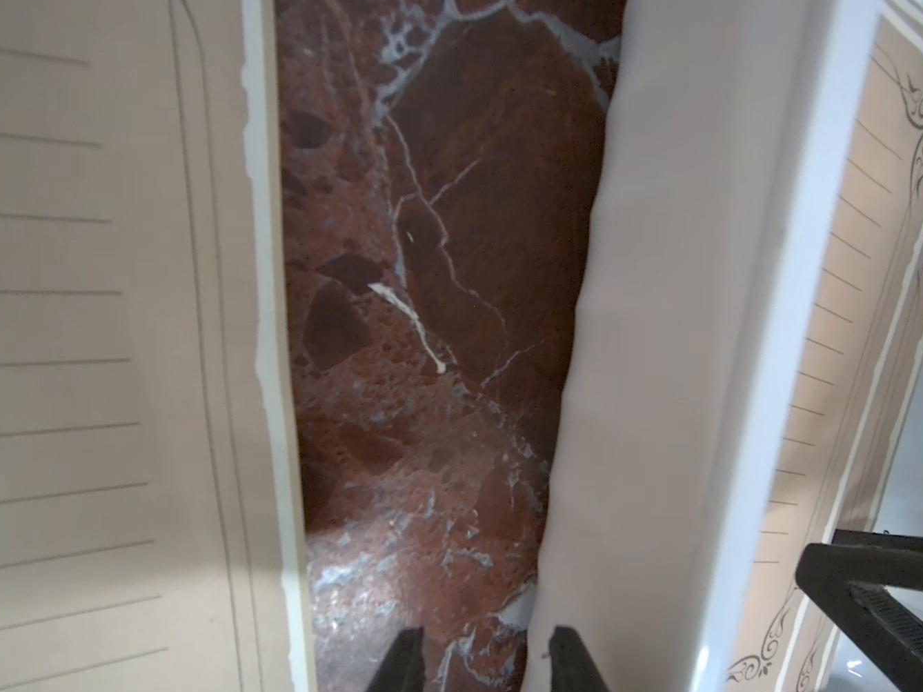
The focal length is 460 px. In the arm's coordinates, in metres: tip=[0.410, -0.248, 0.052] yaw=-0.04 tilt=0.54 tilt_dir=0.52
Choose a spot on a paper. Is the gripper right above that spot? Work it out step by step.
Paper: at (60, 620)
Where the gripper would land: (426, 561)
Offset right in the image ≈ -0.076 m
Offset up in the image ≈ 0.008 m (measured parallel to the ground, though from here the point appears below the landing spot)
Image right, in the arm's axes = (cos(yaw), sin(yaw)) = (cos(-0.04), sin(-0.04)) = (0.999, -0.040)
Image up, in the arm's axes = (-sin(yaw), cos(yaw)) = (0.040, 0.999)
Move = offset right × image right + offset up × image up = -0.076 × (0.999, -0.040) + 0.008 × (0.040, 0.999) = (-0.076, 0.011) m
Goal = tip + move = (0.410, -0.248) + (-0.076, 0.011) = (0.334, -0.237) m
Length of the move = √((-0.076)² + 0.011²) = 0.077 m
Lined up (within 0.02 m)? 0.077 ≥ 0.02, so no
